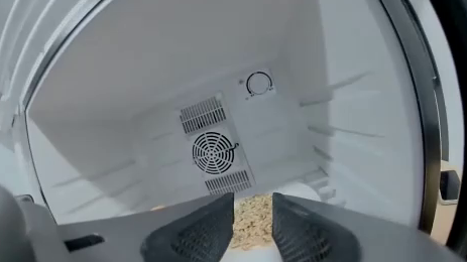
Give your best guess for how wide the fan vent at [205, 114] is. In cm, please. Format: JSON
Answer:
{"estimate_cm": 4.6}
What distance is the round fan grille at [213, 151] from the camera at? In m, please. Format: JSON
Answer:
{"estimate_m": 0.278}
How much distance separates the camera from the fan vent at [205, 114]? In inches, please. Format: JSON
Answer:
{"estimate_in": 10.9}
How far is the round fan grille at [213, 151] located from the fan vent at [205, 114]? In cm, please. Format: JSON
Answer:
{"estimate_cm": 7.2}
